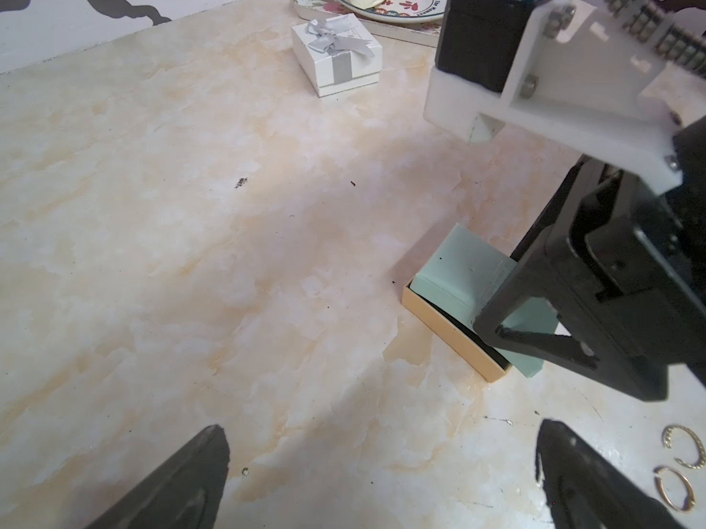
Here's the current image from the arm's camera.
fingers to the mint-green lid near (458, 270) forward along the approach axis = 10 cm
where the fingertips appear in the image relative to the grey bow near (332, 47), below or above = Below
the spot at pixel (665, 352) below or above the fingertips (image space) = Above
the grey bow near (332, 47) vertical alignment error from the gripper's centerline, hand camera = Up by 12 cm
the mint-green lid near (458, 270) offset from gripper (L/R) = Right by 5 cm
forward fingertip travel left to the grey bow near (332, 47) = 32 cm
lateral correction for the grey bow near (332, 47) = Left
